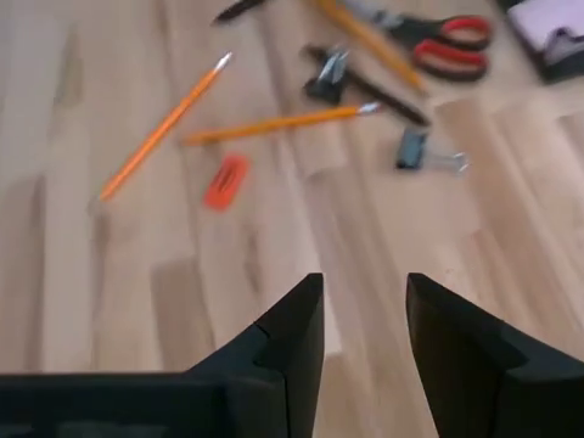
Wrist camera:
Q1. How far does pixel x=27, y=352 lie from the point of view of this shot?
A1. 317 mm

Q2. Give me the depth of pixel x=250, y=78.
A2. 376 mm

Q3. As seen in the photo, which lies farther from the camera: pixel x=12, y=80 or pixel x=336, y=130?
A3. pixel x=12, y=80

Q4. I'd like to know the distance between pixel x=290, y=335 and pixel x=250, y=78.
A4. 345 mm

Q5. Quick check: how far is pixel x=27, y=352 from pixel x=336, y=130?
A5. 296 mm

Q6. Ranking pixel x=107, y=220 and pixel x=290, y=335 by distance from the camera, which comes out farther?
A6. pixel x=107, y=220

Q7. Measure pixel x=107, y=220 to pixel x=13, y=202, straight line.
A7. 93 mm

